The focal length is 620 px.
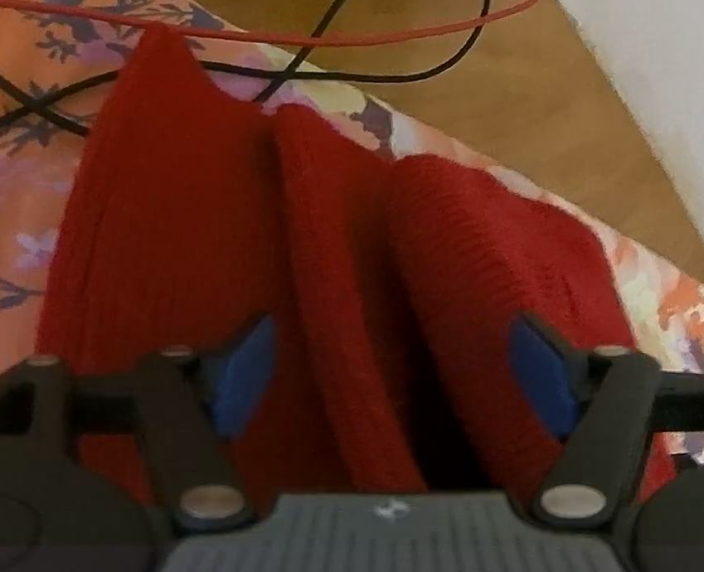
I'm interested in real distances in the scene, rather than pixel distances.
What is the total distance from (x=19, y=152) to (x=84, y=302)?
0.293 ft

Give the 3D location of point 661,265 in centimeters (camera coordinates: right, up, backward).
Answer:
(24.3, 0.9, -44.6)

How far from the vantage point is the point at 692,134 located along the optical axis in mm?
521

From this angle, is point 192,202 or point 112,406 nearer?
point 112,406

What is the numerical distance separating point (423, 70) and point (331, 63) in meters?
0.082

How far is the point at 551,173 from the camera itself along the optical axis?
429mm

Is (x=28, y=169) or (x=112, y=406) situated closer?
(x=112, y=406)

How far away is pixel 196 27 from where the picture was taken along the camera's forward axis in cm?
25.2

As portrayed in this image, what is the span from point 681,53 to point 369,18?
33.5 centimetres

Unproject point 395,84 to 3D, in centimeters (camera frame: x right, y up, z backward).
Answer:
(2.6, 12.1, -35.9)

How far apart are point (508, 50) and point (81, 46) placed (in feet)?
1.140

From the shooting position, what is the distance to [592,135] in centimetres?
49.3

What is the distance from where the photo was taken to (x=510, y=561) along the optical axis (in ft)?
0.182

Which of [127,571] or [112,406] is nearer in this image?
[127,571]

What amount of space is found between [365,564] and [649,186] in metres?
0.550

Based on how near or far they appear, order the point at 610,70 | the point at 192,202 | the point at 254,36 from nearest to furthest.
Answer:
the point at 192,202, the point at 254,36, the point at 610,70

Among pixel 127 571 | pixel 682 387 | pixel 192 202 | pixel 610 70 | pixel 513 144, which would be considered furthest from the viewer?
pixel 610 70

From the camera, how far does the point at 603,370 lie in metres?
0.099

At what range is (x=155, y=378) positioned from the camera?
0.095 m

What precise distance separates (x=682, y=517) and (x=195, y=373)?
78mm

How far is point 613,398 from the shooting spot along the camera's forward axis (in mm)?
86

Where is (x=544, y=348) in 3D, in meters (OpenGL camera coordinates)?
(0.037, -0.013, -0.115)

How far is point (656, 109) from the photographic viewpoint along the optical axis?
540 millimetres
